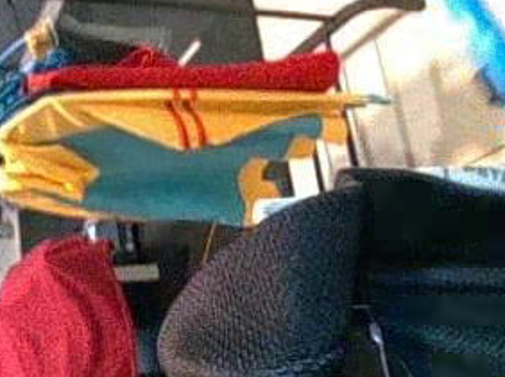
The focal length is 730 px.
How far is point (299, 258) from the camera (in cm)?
9.0
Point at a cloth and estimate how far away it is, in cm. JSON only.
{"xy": [145, 68], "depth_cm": 96.8}
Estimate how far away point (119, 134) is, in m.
1.023
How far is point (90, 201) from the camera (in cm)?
106.2
